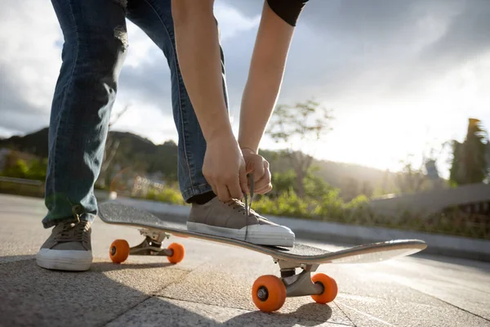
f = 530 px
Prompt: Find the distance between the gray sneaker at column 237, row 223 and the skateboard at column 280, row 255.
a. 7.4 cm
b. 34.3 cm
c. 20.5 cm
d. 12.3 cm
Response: d

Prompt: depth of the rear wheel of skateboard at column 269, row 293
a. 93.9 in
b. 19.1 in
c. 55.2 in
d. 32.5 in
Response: d

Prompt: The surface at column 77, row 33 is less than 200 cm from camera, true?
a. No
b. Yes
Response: b

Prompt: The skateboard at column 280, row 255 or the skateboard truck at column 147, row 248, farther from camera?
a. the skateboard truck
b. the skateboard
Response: a

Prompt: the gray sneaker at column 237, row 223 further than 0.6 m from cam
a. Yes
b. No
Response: a

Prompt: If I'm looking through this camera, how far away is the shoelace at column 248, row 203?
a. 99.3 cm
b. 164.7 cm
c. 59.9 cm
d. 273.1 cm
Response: a

